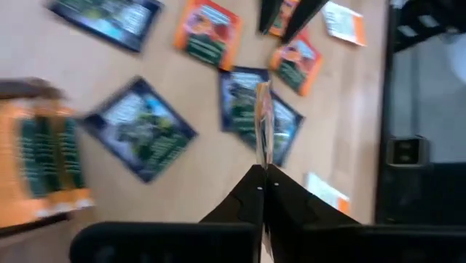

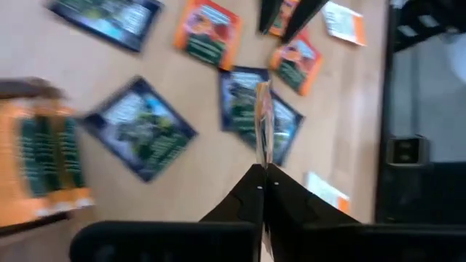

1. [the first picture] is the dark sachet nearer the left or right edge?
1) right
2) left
2
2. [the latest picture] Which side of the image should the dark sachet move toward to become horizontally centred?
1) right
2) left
1
